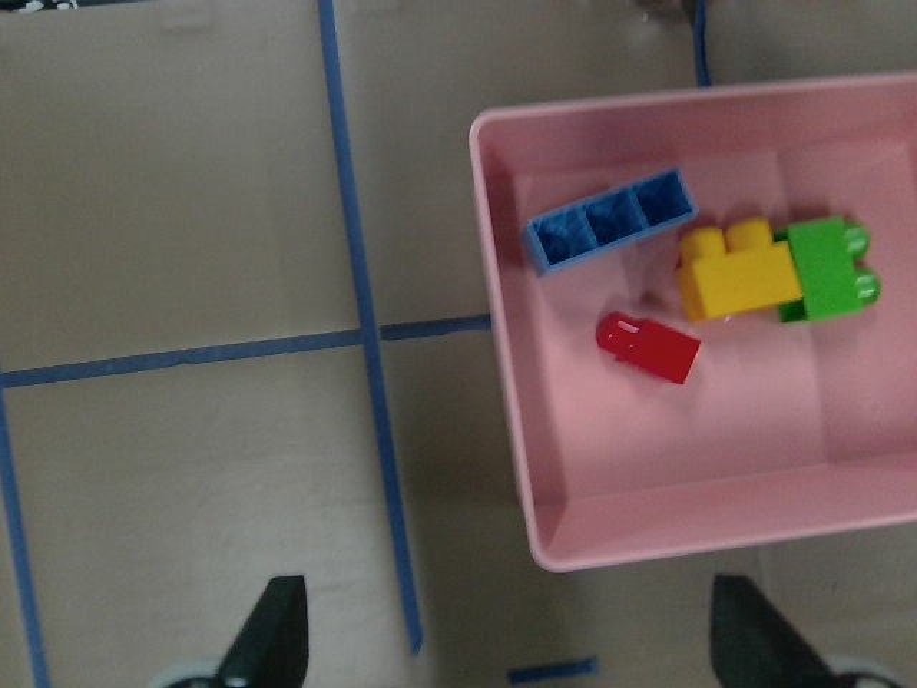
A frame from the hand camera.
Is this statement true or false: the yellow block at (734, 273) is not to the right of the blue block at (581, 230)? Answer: false
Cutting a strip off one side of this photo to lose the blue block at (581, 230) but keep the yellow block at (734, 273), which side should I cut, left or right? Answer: left
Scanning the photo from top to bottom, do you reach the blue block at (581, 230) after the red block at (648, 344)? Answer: no
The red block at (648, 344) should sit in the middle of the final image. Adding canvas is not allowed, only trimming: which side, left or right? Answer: left
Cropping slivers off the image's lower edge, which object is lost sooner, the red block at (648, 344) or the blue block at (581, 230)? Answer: the red block
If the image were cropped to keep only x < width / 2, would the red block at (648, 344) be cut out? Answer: yes
